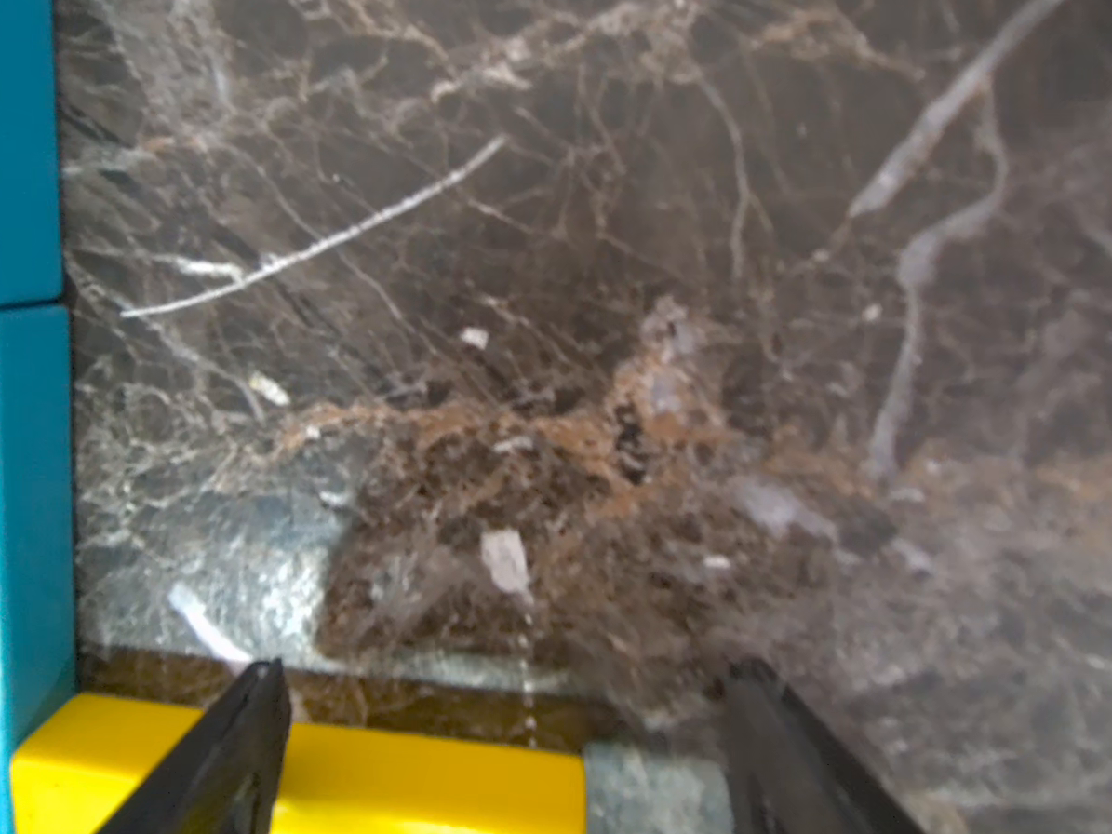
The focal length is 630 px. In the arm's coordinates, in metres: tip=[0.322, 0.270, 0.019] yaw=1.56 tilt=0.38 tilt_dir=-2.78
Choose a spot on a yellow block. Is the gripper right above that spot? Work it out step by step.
Yellow block: pixel (389, 806)
Where the gripper would land: (511, 672)
Gap right in the image ≈ -0.016 m
Gap up in the image ≈ -0.010 m
Image right, in the arm's axes = (cos(yaw), sin(yaw)) = (cos(1.56), sin(1.56)) = (0.011, 1.000)
Image up, in the arm's axes = (-sin(yaw), cos(yaw)) = (-1.000, 0.011)
Move = gap right * image right + gap up * image up = -0.016 * (0.011, 1.000) + (-0.010) * (-1.000, 0.011) = (0.010, -0.016) m
New position = tip + move = (0.322, 0.270) + (0.010, -0.016) = (0.332, 0.254) m
Distance to move = sqrt(0.010^2 + (-0.016)^2) = 0.019 m
Lined up (within 0.02 m)? 0.019 < 0.02, so yes
